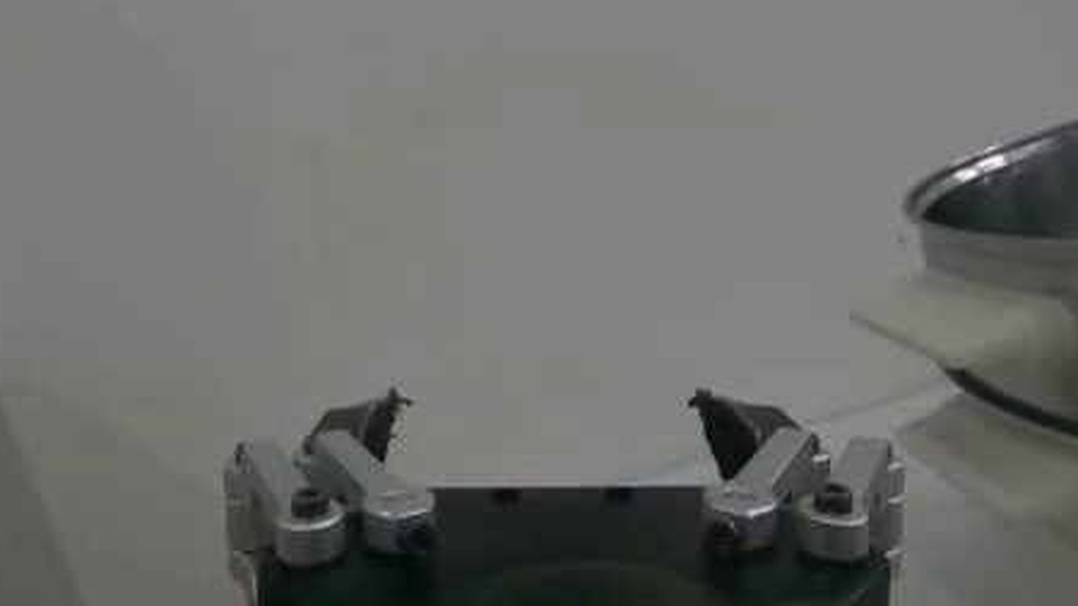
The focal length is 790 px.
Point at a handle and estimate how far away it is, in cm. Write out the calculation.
Pixel: (987, 330)
Edge pixels: (859, 300), (1077, 350)
Span in the image = √((1077 - 859)² + (350 - 300)²) = 224 px
Actual span ≈ 8.5 cm
Depth = focal length · actual span / span in the image = 790 · 8.5 / 224 = 30.0 cm
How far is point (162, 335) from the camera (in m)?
0.642
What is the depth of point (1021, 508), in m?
0.289
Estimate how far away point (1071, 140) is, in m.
0.431
